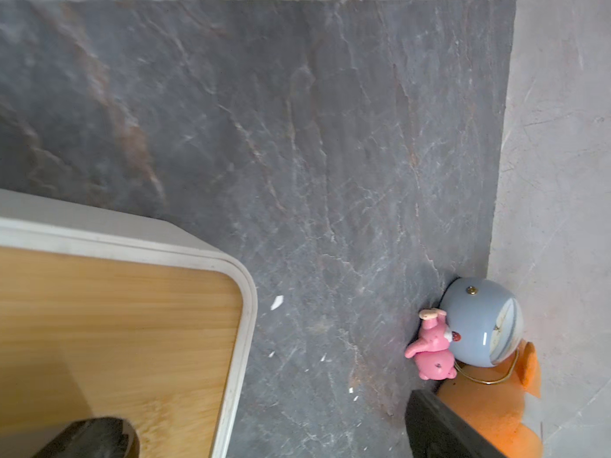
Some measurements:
Query: To set a cup down as far from the clock at 482,308 as possible, which side of the image should it go on, right or left?
Result: left
Query: Relative to the gripper, which way, left or right in the camera view, is the pink toy at 430,351's sideways misalignment?
Result: right
Query: Which side edge of the image, right or left, would the pink toy at 430,351 reach first if pushed sideways along the shortest route out?
Result: right
